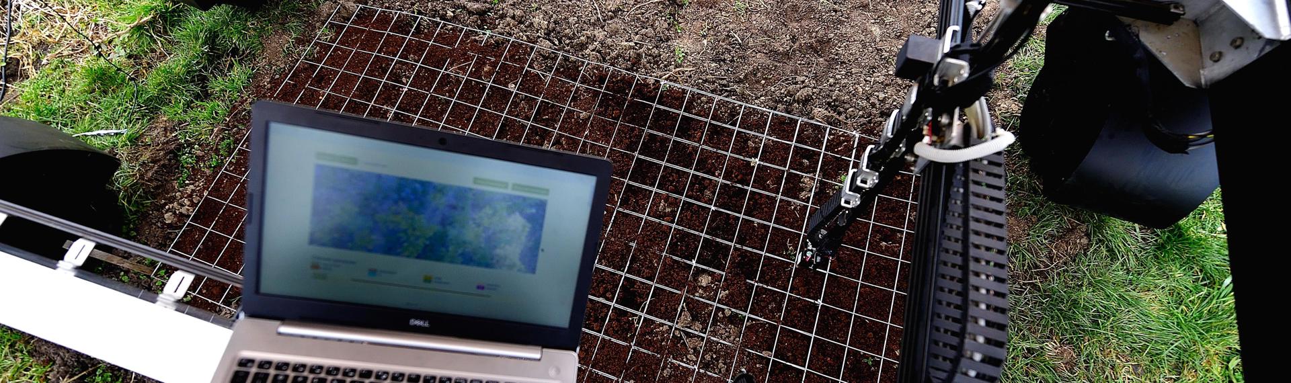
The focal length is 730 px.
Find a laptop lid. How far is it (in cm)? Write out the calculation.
Position in the image: (417, 230)
Opposite edges: (247, 199), (593, 255)
Span in pixels = √((593 − 247)² + (255 − 199)²) = 351 px
True span ≈ 36.1 cm
Depth = focal length × true span ÷ span in pixels = 730 × 36.1 ÷ 351 = 75.1 cm
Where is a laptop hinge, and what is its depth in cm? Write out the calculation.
Position in the image: (409, 341)
Opposite edges: (278, 328), (541, 353)
Span in pixels = √((541 − 278)² + (353 − 328)²) = 264 px
True span ≈ 27.5 cm
Depth = focal length × true span ÷ span in pixels = 730 × 27.5 ÷ 264 = 76.0 cm
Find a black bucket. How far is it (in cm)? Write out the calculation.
Position in the image: (1117, 125)
Opposite edges: (1049, 25), (1184, 216)
Span in pixels = √((1184 − 1049)² + (216 − 25)²) = 234 px
True span ≈ 37.1 cm
Depth = focal length × true span ÷ span in pixels = 730 × 37.1 ÷ 234 = 115.7 cm
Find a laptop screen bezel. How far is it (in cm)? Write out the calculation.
Position in the image: (409, 315)
Opposite edges: (247, 201), (593, 263)
Span in pixels = √((593 − 247)² + (263 − 201)²) = 352 px
True span ≈ 36.1 cm
Depth = focal length × true span ÷ span in pixels = 730 × 36.1 ÷ 352 = 74.9 cm
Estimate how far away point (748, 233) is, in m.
1.295
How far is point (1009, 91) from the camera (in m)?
1.477
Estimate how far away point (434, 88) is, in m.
1.427
